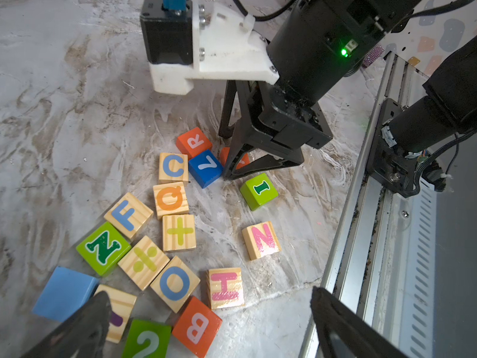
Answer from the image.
(1) How far is the blue block at 70,287 from the end effector fingertips? A rough figure will do.
Solution: roughly 12 cm
